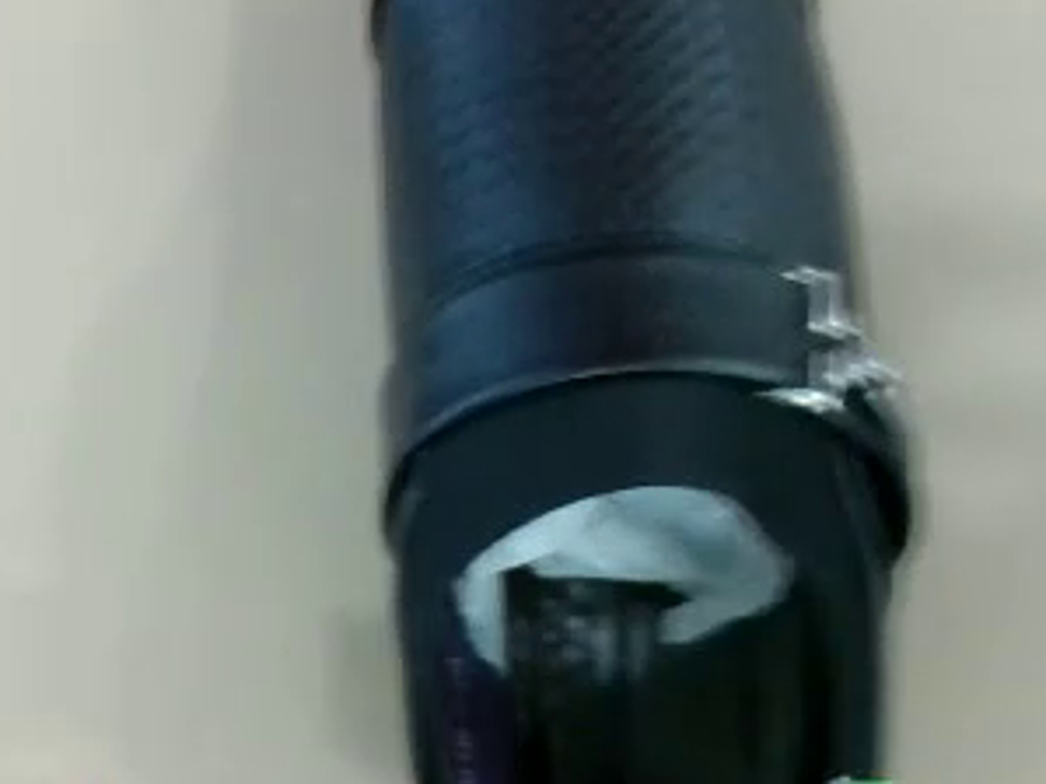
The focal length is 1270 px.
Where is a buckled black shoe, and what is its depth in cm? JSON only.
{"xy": [648, 484], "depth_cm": 16.5}
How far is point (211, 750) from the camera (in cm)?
28.3
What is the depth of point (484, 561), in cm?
17.0
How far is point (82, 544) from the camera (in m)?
0.282
